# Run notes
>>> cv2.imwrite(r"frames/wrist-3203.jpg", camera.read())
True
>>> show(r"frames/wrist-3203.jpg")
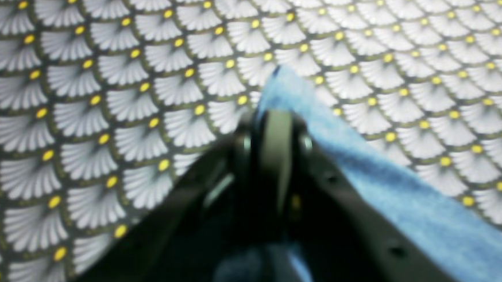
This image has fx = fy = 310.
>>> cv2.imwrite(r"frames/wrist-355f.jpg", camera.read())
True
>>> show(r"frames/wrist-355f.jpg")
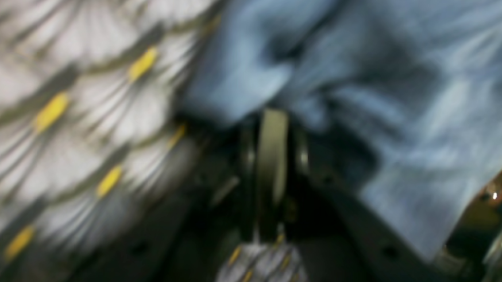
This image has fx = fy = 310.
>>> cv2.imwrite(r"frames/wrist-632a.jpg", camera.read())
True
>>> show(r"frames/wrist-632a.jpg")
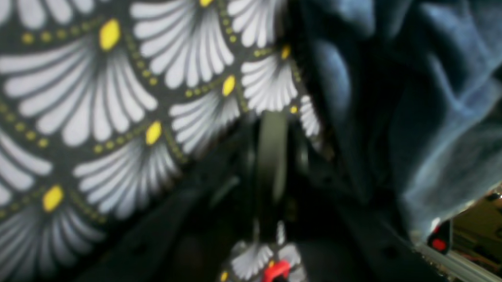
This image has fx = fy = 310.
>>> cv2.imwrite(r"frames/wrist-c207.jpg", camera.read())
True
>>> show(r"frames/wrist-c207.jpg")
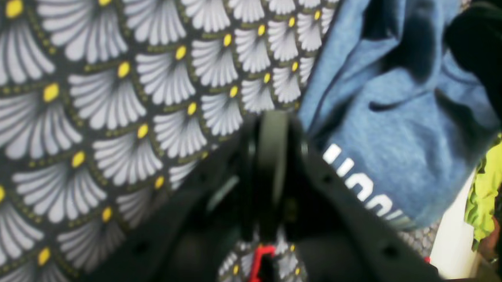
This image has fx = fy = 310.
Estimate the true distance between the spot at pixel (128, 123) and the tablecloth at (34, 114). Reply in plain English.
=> Between the spot at pixel (128, 123) and the tablecloth at (34, 114), the distance is 3.4 cm.
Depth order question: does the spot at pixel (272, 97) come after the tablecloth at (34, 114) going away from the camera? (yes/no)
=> Yes.
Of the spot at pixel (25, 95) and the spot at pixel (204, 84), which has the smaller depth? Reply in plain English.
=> Depth-wise, of the spot at pixel (25, 95) and the spot at pixel (204, 84), the nearer is the spot at pixel (25, 95).
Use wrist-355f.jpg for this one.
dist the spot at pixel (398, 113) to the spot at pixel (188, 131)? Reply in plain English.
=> Between the spot at pixel (398, 113) and the spot at pixel (188, 131), the distance is 8.3 cm.
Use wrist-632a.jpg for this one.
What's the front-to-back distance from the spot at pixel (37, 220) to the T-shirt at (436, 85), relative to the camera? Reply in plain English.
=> From the camera, the T-shirt at (436, 85) is more distant than the spot at pixel (37, 220) by 4.0 cm.
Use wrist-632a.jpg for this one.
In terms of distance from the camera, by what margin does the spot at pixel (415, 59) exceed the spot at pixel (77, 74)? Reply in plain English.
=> The depth offset of the spot at pixel (415, 59) relative to the spot at pixel (77, 74) is 4.7 cm.
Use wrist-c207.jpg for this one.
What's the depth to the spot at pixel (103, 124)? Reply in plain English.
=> Measured from the camera, the spot at pixel (103, 124) is 12.9 cm away.
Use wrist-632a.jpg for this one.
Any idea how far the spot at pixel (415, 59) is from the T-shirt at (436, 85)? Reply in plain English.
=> The real-world distance between the spot at pixel (415, 59) and the T-shirt at (436, 85) is approximately 1.2 cm.
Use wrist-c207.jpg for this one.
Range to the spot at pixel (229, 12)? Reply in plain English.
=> The estimated depth of the spot at pixel (229, 12) from the camera is 16.4 cm.
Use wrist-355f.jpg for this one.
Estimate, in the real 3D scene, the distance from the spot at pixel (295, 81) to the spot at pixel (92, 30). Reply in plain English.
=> As the crow flies, the spot at pixel (295, 81) to the spot at pixel (92, 30) is 6.9 cm.
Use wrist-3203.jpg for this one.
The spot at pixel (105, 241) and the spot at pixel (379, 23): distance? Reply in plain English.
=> Measured point to point, the spot at pixel (105, 241) and the spot at pixel (379, 23) are 24.0 cm apart.
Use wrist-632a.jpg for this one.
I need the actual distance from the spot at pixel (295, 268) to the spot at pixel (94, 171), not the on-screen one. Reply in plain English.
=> Measured in 3D, the distance from the spot at pixel (295, 268) to the spot at pixel (94, 171) is 15.0 cm.
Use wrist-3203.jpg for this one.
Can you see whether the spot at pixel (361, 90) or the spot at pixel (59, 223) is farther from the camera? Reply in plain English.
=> Between the spot at pixel (361, 90) and the spot at pixel (59, 223), the greater distance from the camera belongs to the spot at pixel (361, 90).
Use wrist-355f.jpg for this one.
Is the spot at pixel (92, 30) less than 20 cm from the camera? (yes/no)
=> Yes.
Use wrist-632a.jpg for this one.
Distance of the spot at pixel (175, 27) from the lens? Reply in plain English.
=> The camera sees the spot at pixel (175, 27) at a depth of 8.0 cm.
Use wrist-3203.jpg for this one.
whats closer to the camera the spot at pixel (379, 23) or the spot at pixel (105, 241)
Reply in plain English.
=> Checking the spot at pixel (379, 23) against the spot at pixel (105, 241), the one with less depth is the spot at pixel (105, 241).
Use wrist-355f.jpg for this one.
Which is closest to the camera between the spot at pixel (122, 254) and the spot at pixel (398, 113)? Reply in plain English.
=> Of the spot at pixel (122, 254) and the spot at pixel (398, 113), the lower depth value goes to the spot at pixel (122, 254).
